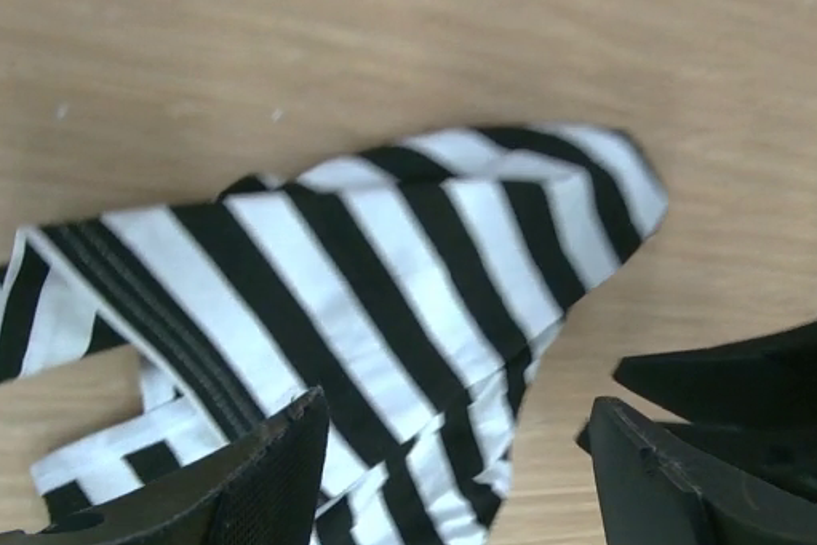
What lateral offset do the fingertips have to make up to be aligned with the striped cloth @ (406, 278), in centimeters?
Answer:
2.6 cm to the left
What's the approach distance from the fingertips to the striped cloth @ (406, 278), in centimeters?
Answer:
10.6 cm
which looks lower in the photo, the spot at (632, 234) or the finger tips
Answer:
the finger tips
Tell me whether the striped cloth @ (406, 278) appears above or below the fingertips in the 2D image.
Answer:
above
